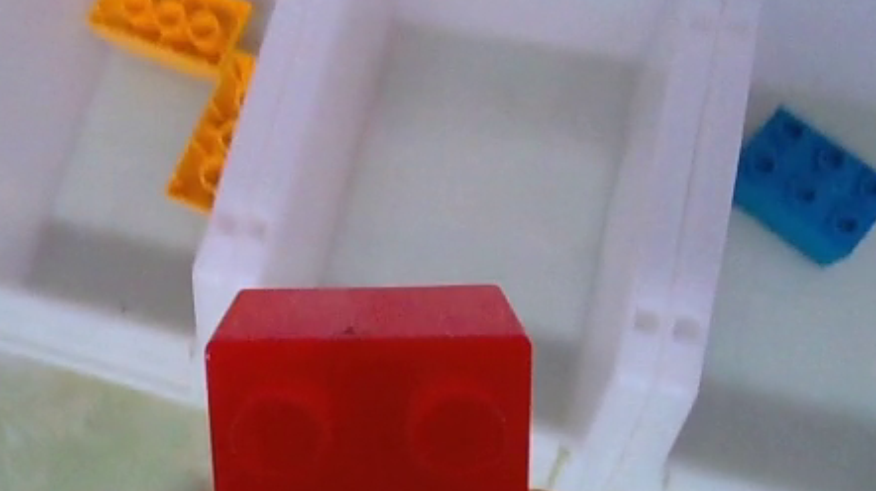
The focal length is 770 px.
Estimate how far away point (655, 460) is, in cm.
21.7
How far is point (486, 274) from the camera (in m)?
0.29
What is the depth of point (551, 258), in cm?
28.9
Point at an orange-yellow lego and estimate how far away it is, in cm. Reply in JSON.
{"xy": [159, 14], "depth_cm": 31.4}
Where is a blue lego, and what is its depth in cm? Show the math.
Location: (801, 183)
Endpoints: (775, 233), (838, 145)
Size in the image = √((838 - 775)² + (233 - 145)²) = 108 px
Physical size ≈ 3.6 cm
Depth = focal length · physical size / size in the image = 770 · 3.6 / 108 = 25.7 cm
